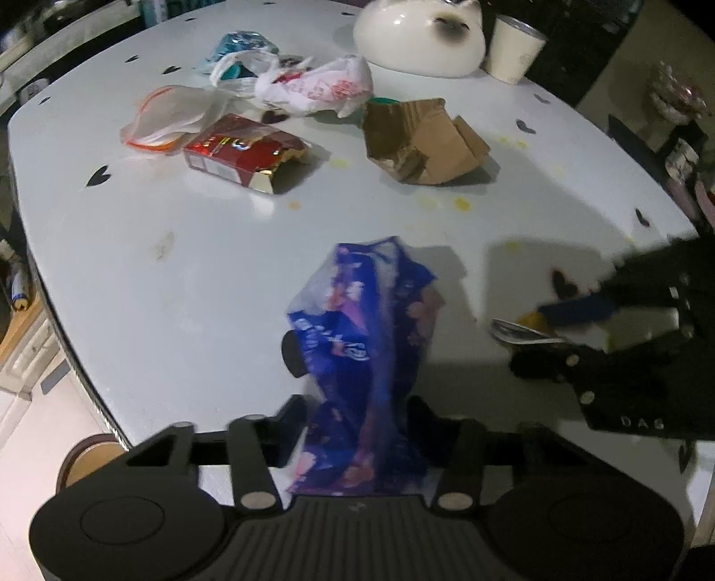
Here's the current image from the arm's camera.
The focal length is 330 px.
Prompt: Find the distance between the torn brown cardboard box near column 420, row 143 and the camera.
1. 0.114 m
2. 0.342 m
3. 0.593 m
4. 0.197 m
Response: 4

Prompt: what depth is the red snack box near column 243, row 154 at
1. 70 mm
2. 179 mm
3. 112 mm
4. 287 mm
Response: 2

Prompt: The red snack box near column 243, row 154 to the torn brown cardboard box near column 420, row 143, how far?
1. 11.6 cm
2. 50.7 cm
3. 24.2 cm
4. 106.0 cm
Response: 1

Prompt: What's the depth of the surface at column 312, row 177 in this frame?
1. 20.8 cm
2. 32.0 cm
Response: 1

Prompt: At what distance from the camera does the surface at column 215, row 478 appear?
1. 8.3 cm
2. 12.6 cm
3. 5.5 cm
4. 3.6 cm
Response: 2

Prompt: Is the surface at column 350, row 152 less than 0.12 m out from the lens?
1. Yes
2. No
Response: 2

